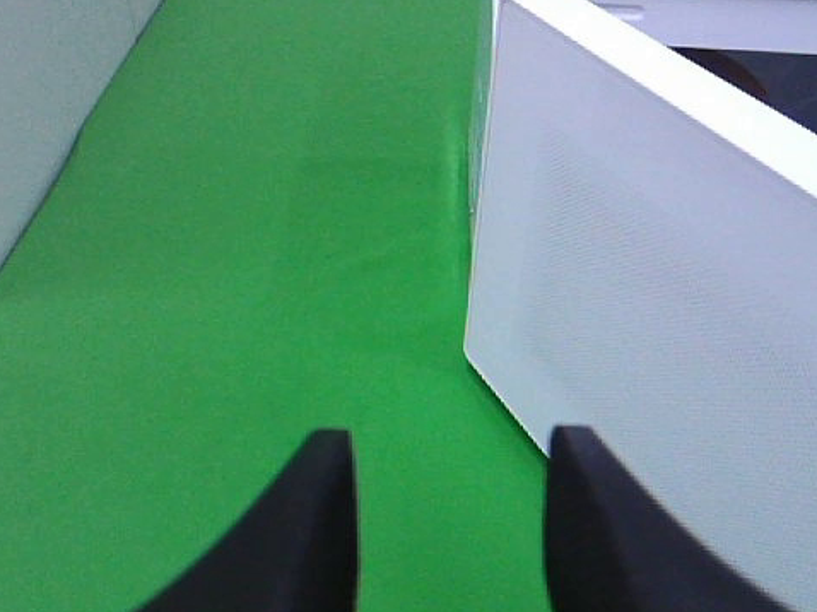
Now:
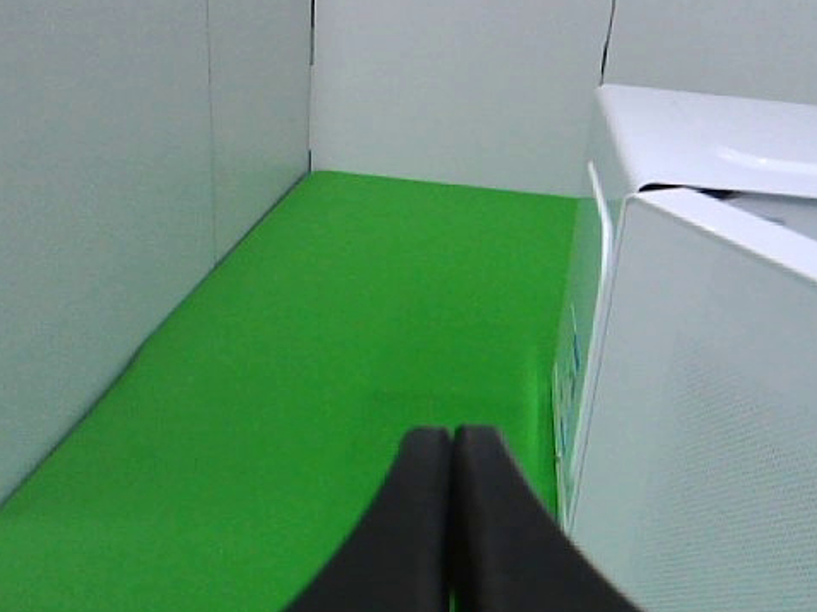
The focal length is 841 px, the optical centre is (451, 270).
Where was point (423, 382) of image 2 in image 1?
[352, 146]
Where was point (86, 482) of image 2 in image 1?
[57, 263]
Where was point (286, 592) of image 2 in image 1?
[249, 341]
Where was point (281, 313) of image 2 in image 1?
[210, 86]
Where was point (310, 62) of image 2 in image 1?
out of view
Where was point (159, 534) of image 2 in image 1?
[133, 303]
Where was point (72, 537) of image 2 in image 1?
[57, 312]
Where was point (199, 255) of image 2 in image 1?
[118, 30]
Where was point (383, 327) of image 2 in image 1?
[311, 93]
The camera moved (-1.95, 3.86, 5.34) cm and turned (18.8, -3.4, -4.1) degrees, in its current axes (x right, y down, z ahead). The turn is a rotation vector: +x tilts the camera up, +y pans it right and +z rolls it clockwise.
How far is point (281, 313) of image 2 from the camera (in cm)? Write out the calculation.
Match in image 1: (210, 86)
Lens distortion: small
With the camera's turn undone = (210, 86) rotated by (-18.8, 3.4, 4.1) degrees = (271, 351)
Disparity in y = 351 - 313 = 38 px
Pixels from centre = 351 - 270 = 81 px
Depth = (focal length * move down - pixels from centre * move ahead) / disparity = (841 * 3.86 - 81 * 5.34) / 38 = (3246.26 - 432.54) / 38 = 2813.72 / 38 = 74.0 cm
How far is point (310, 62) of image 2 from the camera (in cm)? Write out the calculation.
Match in image 1: out of view, so can't triangulate
Depth ~ 100.9 cm
